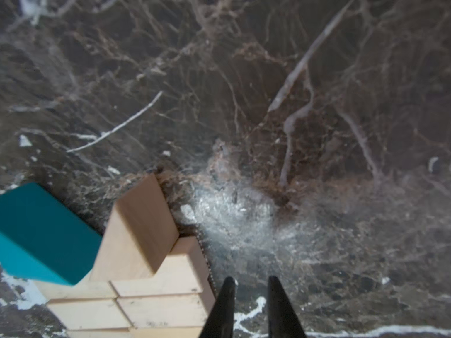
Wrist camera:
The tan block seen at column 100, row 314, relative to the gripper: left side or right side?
Left.

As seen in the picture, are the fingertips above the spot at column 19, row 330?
Yes.

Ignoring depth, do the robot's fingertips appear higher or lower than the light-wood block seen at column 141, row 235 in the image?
The robot's fingertips are lower in the image.

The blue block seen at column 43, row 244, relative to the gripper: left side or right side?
Left.

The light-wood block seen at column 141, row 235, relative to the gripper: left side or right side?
Left.

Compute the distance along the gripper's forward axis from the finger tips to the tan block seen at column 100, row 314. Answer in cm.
About 2.4 cm.

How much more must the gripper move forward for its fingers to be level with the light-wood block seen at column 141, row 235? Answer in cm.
Still 0.7 cm.

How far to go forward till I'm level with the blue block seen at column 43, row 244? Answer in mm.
It's 16 mm.

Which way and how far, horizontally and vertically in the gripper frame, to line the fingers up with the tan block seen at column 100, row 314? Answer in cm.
Move the gripper 11.1 cm left and 6.1 cm down.

